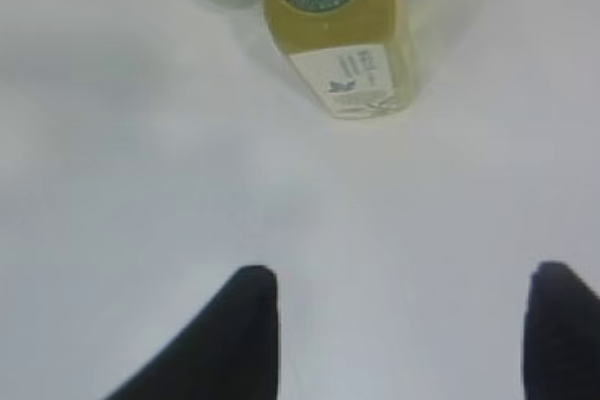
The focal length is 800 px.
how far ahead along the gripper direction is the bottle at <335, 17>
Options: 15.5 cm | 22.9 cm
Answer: 22.9 cm
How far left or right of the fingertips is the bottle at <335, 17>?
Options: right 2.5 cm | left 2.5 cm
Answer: left 2.5 cm
